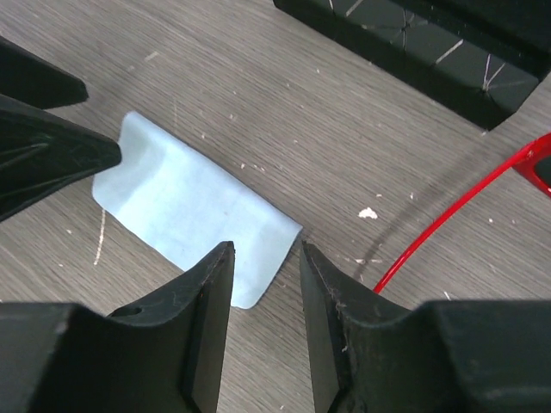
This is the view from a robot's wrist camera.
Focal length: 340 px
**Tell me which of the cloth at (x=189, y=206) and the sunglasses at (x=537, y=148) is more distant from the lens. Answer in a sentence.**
Of the cloth at (x=189, y=206) and the sunglasses at (x=537, y=148), the camera is farther from the cloth.

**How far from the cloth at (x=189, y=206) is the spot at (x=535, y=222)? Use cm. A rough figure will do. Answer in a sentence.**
The segment joining the spot at (x=535, y=222) and the cloth at (x=189, y=206) has a length of 20 centimetres.

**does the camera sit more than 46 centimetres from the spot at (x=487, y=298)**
no

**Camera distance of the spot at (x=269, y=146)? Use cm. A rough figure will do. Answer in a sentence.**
In this image, the depth of the spot at (x=269, y=146) is roughly 21 centimetres.

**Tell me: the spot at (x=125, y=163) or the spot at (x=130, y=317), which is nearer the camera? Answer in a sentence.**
In the comparison between the spot at (x=125, y=163) and the spot at (x=130, y=317), the closer to the camera is the spot at (x=130, y=317).

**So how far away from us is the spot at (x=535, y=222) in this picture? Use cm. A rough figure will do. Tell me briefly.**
The camera depth at the spot at (x=535, y=222) is 19 centimetres.

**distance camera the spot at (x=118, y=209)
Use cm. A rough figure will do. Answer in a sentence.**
By my estimate, the spot at (x=118, y=209) is 22 centimetres from the camera.

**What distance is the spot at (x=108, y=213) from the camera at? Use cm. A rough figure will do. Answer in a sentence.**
Relative to the camera, the spot at (x=108, y=213) sits at a depth of 23 centimetres.

